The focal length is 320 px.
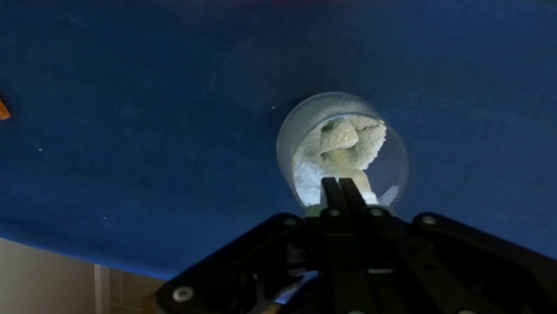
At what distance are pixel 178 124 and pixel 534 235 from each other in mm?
356

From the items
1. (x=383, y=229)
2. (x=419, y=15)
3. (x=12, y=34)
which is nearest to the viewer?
(x=383, y=229)

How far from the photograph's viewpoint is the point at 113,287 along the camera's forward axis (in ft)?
4.81

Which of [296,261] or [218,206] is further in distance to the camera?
[218,206]

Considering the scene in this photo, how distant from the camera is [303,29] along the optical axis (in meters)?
0.27

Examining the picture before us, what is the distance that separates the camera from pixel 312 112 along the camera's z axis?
8.36 inches

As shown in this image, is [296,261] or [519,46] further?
[519,46]

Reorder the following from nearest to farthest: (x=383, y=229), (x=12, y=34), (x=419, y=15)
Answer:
(x=383, y=229) < (x=419, y=15) < (x=12, y=34)

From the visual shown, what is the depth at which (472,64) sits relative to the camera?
267 mm

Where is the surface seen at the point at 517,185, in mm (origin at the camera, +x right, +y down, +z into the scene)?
(220, 25, 296)

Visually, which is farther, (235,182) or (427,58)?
(235,182)

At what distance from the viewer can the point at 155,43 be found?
0.897ft

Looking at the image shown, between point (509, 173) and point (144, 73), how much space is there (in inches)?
13.46

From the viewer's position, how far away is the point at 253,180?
0.999 ft

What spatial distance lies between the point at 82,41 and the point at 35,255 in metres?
1.01

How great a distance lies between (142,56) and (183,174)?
0.365 feet

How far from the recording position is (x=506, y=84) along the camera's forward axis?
271mm

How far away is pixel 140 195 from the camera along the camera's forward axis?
1.026ft

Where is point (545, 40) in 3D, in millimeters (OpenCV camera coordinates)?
(214, -96, 259)

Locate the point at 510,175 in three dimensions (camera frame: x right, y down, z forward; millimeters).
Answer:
(212, 16, 294)

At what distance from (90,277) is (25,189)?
1.24 m

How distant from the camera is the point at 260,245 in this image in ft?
0.34

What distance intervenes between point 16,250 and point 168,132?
94.9 centimetres
